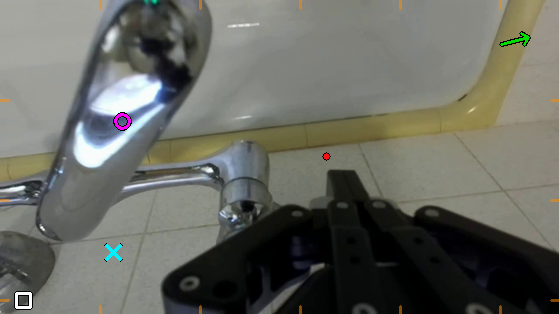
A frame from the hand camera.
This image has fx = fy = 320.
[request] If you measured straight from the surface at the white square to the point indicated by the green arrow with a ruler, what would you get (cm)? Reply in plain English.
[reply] The distance is about 47.7 cm.
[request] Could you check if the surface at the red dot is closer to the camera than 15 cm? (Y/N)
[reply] N
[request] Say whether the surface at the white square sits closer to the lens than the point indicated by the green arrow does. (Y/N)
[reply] Y
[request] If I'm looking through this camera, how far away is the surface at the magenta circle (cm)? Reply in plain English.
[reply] The depth is 9.6 cm.
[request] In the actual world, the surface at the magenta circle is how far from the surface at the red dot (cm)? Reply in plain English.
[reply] ~27.2 cm
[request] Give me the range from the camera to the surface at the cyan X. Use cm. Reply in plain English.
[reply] 27.4 cm, roughly.
